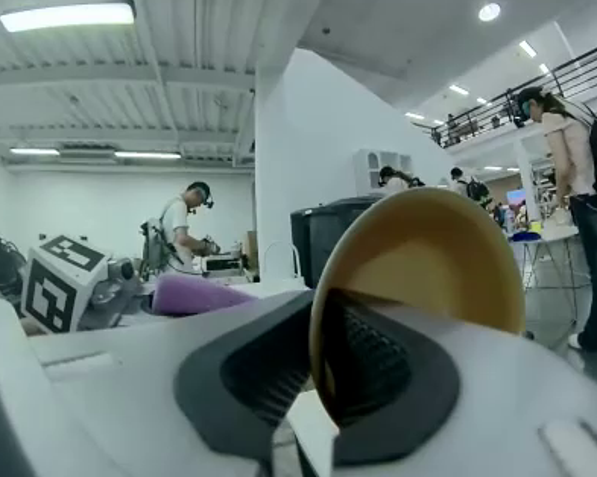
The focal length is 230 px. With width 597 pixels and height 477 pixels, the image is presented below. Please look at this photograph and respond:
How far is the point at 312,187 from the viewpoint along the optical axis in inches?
109.35

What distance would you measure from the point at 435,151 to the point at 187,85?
13.636ft

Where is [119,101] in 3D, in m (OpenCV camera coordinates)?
(-2.549, -1.696, 2.398)

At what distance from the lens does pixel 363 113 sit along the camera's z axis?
3069 mm

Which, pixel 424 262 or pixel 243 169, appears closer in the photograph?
pixel 424 262

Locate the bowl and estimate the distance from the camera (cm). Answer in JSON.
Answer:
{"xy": [430, 252], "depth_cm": 13.6}

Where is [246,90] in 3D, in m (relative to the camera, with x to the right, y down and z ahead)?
(-0.621, -1.609, 2.198)

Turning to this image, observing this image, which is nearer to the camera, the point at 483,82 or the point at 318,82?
the point at 318,82

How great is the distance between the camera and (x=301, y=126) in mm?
2721

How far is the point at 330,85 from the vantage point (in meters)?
2.89

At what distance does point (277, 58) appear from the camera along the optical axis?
1628 millimetres

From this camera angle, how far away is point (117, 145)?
355.4 centimetres

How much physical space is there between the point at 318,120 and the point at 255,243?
1845 mm

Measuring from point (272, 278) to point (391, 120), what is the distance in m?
3.14

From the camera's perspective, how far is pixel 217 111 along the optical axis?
299.5 centimetres

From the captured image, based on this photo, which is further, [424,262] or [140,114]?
[140,114]

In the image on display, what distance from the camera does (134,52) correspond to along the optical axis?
157.3 centimetres

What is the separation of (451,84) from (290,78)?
578.9 cm
